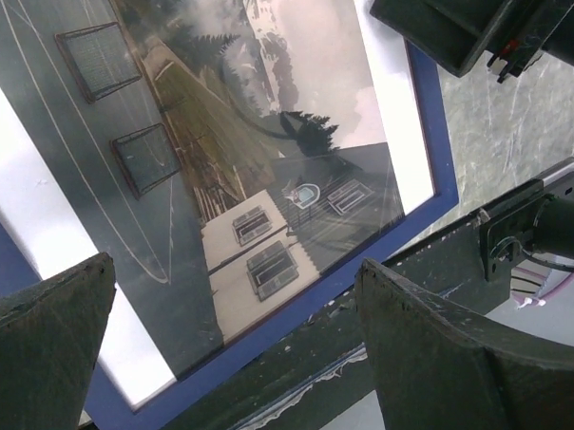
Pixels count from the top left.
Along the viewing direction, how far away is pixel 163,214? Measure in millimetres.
248 millimetres.
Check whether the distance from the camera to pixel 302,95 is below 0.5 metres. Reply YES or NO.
YES.
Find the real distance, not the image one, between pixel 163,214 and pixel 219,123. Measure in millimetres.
66 millimetres.
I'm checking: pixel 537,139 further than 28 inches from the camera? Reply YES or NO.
NO.
